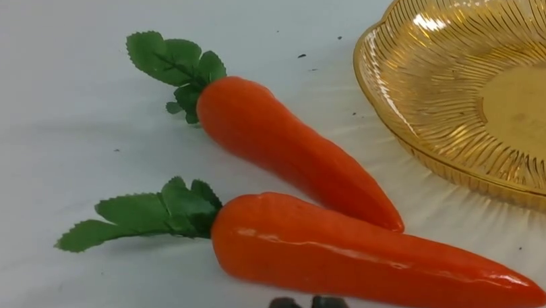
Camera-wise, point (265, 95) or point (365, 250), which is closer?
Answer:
Point (365, 250)
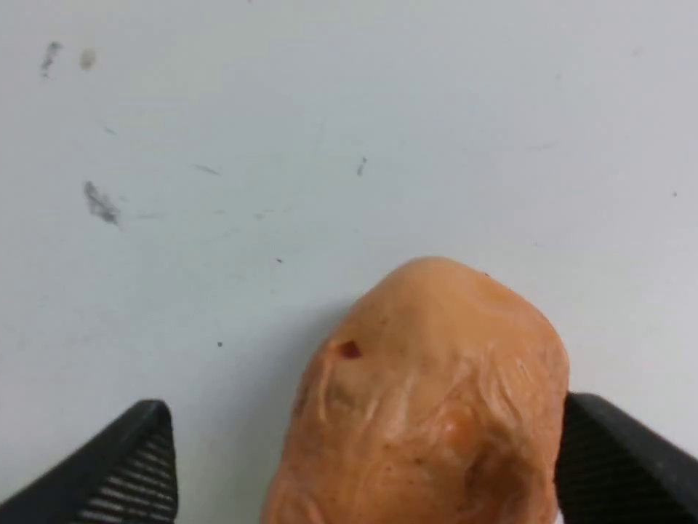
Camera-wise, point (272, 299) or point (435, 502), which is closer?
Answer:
Point (435, 502)
